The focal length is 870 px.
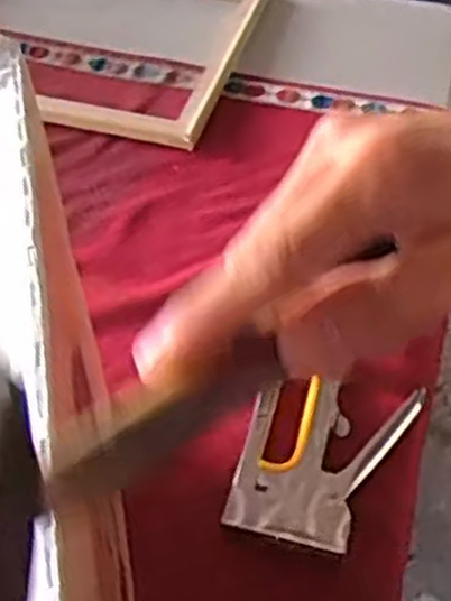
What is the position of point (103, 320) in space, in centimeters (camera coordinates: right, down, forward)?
(-9.8, 1.4, 70.9)

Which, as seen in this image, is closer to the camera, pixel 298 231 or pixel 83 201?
pixel 298 231

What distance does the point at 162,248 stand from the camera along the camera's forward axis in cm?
76.8

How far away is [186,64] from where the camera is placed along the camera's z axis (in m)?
0.932

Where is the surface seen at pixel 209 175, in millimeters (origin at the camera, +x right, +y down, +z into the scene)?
(-15, -118, 812)

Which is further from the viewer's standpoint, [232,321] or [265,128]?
[265,128]

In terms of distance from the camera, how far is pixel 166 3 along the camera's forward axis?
1.032 m

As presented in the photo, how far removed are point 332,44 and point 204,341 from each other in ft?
2.812

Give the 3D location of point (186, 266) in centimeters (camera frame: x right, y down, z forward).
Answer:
(-3.3, -3.1, 75.8)

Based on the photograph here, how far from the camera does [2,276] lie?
0.328 m

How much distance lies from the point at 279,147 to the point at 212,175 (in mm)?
76

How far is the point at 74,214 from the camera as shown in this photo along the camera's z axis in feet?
2.570

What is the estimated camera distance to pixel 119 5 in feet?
3.409

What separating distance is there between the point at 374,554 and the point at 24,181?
0.339 m

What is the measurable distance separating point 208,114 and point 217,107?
0.026 m

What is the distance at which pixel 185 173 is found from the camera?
81.5cm

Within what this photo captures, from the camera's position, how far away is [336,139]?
0.237m

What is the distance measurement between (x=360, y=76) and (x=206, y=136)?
245 mm

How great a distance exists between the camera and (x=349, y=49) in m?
1.003

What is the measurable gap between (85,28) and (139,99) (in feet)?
0.553
